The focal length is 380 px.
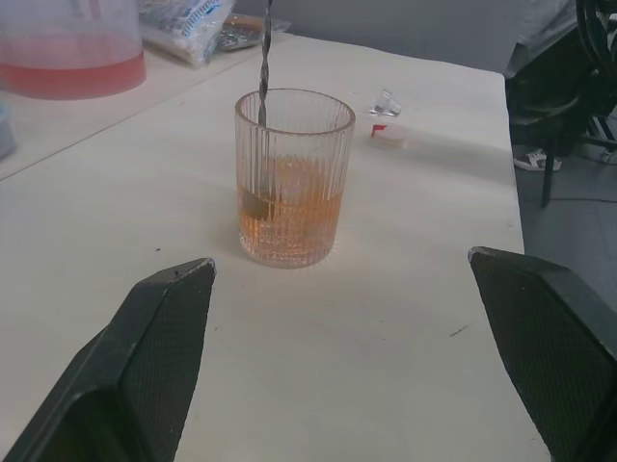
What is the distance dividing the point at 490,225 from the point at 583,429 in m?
0.26

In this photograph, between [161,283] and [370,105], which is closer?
[161,283]

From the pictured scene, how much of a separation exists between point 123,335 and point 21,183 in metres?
0.30

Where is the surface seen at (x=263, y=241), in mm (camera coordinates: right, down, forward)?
(-27, 6, 239)

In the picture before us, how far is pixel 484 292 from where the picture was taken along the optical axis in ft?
0.31

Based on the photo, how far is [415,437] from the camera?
163mm

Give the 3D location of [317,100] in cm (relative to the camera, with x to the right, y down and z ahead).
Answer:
(0.6, -8.4, 24.4)

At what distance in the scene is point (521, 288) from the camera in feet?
0.26

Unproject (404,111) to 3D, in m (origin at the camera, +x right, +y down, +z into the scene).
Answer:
(0.121, -0.150, 0.475)

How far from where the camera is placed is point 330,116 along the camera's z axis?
0.24 meters

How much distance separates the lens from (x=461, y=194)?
13.14 inches

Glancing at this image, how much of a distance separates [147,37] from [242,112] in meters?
0.45

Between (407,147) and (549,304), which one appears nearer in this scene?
(549,304)

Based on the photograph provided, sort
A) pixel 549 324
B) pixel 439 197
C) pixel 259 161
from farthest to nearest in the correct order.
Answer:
pixel 439 197 > pixel 259 161 > pixel 549 324

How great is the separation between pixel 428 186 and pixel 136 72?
1.199ft

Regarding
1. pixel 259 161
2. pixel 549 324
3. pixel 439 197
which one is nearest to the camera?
pixel 549 324

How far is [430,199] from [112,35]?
1.246ft

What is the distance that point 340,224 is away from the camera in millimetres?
285

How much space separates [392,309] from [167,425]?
6.79 inches

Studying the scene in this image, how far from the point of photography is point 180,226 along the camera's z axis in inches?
10.50

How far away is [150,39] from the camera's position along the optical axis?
0.55 m

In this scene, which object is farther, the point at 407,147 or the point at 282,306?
the point at 407,147

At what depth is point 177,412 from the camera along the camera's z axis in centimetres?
7.3
